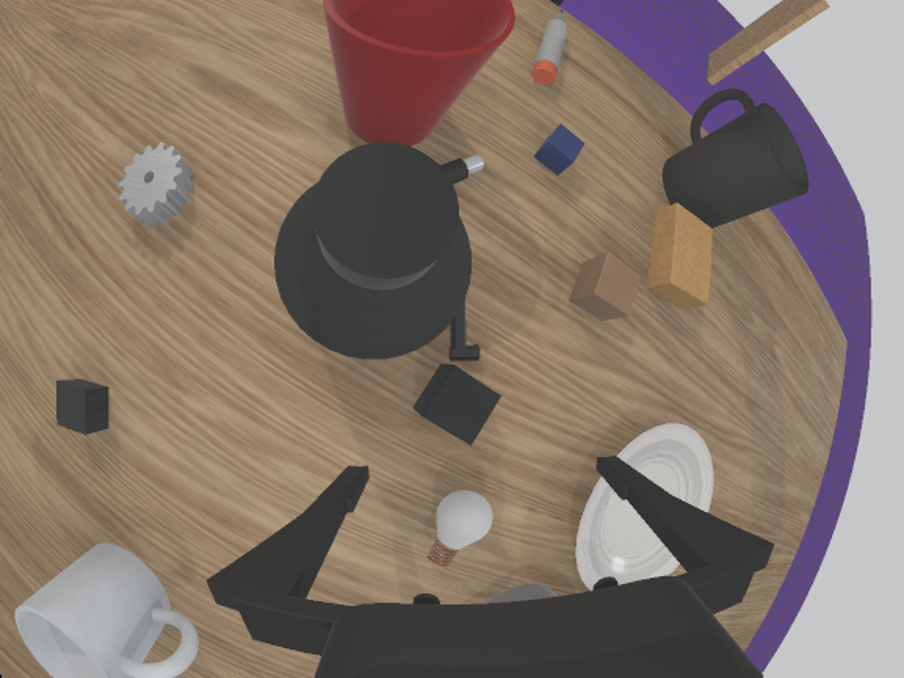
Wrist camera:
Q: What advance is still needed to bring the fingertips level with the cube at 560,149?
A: Approximately 8.1 centimetres
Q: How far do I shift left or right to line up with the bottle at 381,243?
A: Left by 2.6 centimetres
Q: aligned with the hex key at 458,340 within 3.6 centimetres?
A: No
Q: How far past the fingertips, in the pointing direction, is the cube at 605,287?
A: Approximately 6.5 centimetres
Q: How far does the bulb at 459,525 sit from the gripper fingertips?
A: Approximately 4.9 centimetres
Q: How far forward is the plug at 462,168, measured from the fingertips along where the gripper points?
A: Approximately 6.9 centimetres
